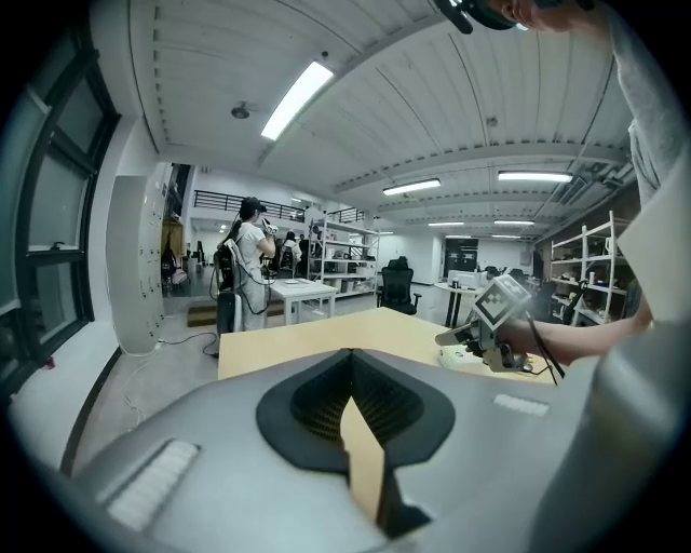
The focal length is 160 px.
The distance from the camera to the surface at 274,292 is 141 cm.
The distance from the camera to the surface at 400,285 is 244 cm.
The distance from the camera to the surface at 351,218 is 643 cm.
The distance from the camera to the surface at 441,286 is 228 cm.
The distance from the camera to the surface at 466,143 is 160 cm.
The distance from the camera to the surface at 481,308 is 22 cm.
